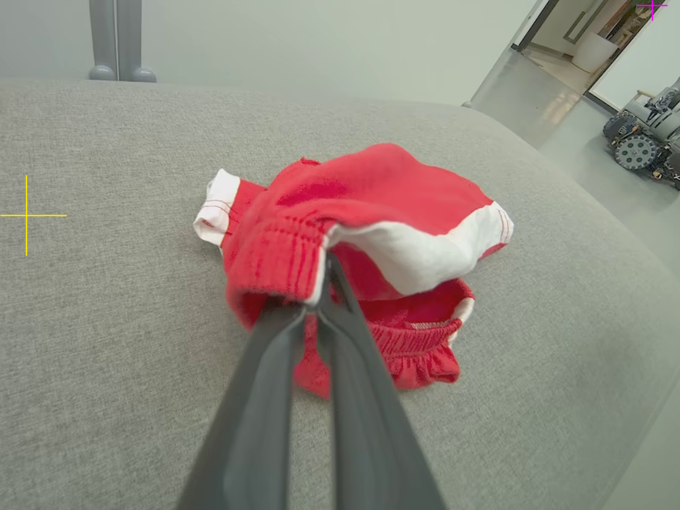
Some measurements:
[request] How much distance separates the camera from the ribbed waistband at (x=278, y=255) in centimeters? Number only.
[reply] 8.6
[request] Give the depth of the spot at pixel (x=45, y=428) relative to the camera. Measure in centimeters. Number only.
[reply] 12.7
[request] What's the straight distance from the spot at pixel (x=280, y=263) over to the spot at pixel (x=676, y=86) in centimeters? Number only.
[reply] 330.0
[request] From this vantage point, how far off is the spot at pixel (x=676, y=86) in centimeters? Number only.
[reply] 231.4
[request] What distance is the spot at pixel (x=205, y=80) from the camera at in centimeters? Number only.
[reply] 62.6
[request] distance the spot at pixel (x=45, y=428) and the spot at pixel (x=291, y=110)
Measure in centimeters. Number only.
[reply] 34.7
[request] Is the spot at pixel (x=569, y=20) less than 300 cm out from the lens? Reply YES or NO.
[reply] NO
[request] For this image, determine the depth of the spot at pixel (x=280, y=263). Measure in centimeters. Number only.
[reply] 8.5
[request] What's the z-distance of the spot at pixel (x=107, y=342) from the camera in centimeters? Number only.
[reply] 15.4
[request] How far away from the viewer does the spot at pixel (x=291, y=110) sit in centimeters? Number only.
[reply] 37.6
